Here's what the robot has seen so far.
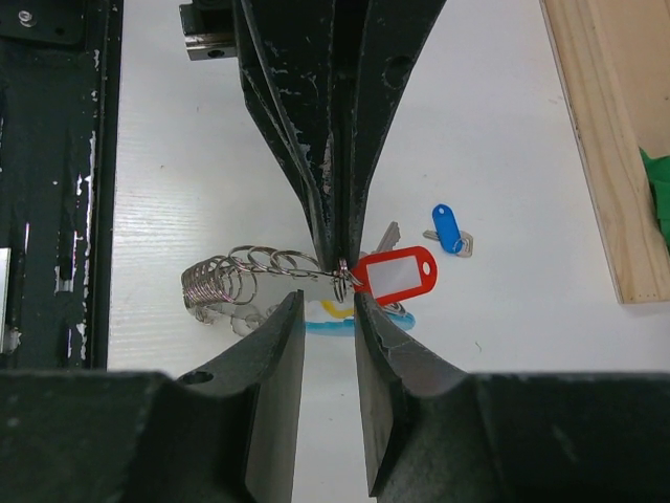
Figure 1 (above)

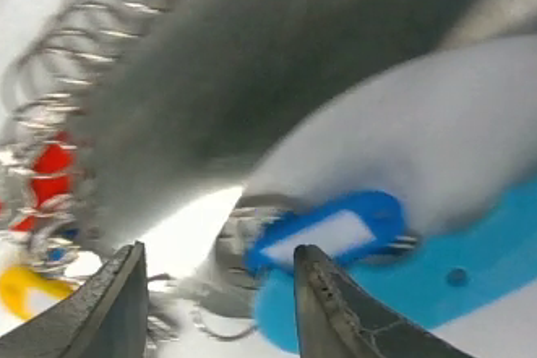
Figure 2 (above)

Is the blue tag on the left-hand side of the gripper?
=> no
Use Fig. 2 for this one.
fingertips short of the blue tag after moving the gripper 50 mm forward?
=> no
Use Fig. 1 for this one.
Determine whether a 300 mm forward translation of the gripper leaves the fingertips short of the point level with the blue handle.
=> no
